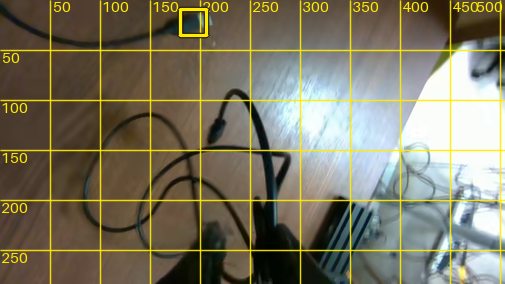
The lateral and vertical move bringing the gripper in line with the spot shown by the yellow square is 58 millimeters to the left and 73 millimeters up.
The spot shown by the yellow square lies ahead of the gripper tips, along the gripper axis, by 210 millimeters.
